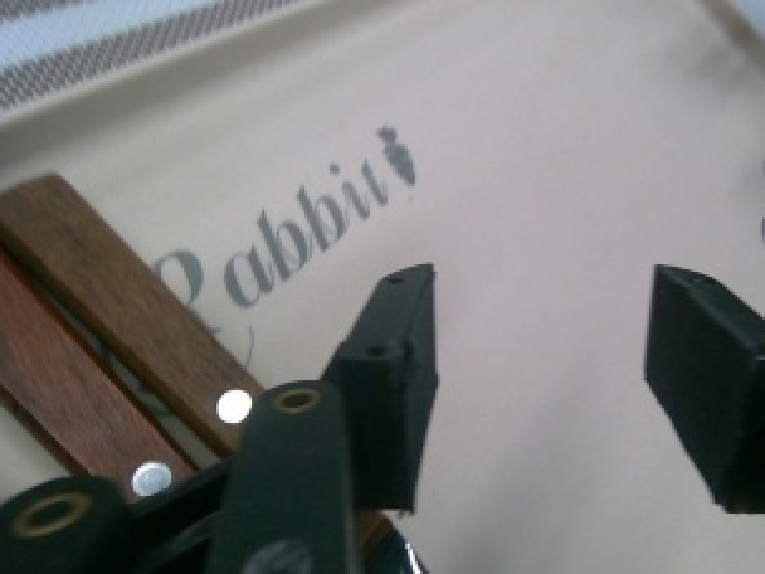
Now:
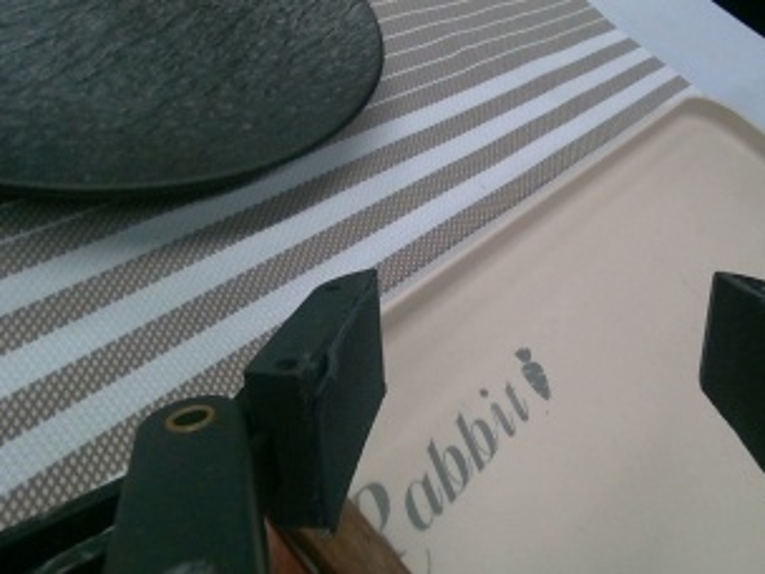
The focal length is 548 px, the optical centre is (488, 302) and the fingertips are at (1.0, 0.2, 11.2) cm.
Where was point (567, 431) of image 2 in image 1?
[434, 225]
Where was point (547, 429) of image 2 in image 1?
[409, 216]
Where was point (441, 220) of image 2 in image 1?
out of view
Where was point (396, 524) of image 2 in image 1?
[210, 298]
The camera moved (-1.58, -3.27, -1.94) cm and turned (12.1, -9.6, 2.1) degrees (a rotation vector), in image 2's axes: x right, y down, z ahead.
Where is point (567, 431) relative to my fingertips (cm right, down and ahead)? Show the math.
Same point in image 1: (434, 225)
Lens distortion: small
Without the rotation = (434, 225) rotated by (-12.1, 9.6, -2.1) degrees = (526, 342)
Disparity in y = 342 - 431 = -89 px
Pixels from centre = 342 - 302 = 40 px
Depth = (focal length · move down - pixels from centre · move ahead) / disparity = (548 · (-3.27) - 40 · (-1.94)) / (-89) = (-1791.96 - (-77.6)) / (-89) = -1714.36 / (-89) = 19.3 cm
Right of the camera = (x - centre x) · depth / focal length = (567 - 488) · 19.3 / 548 = 2.8 cm
Down from the camera = (y - centre y) · depth / focal length = (431 - 302) · 19.3 / 548 = 4.5 cm
Offset = (right, down, depth) - fingertips = (2.8, 4.5, 19.3) - (1.0, 0.2, 11.2) = (1.8, 4.3, 8.1) cm
Between the fingers? no
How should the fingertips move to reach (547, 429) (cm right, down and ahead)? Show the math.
Same point in image 1: (409, 216)
Lens distortion: small
Without the rotation = (409, 216) rotated by (-12.1, 9.6, -2.1) degrees = (501, 334)
Disparity in y = 334 - 429 = -95 px
Pixels from centre = 334 - 302 = 32 px
Depth = (focal length · move down - pixels from centre · move ahead) / disparity = (548 · (-3.27) - 32 · (-1.94)) / (-95) = (-1791.96 - (-62.08)) / (-95) = -1729.88 / (-95) = 18.2 cm
Right of the camera = (x - centre x) · depth / focal length = (547 - 488) · 18.2 / 548 = 2.0 cm
Down from the camera = (y - centre y) · depth / focal length = (429 - 302) · 18.2 / 548 = 4.2 cm
Offset = (right, down, depth) - fingertips = (2.0, 4.2, 18.2) - (1.0, 0.2, 11.2) = (1.0, 4.0, 7.0) cm
Between the fingers? no
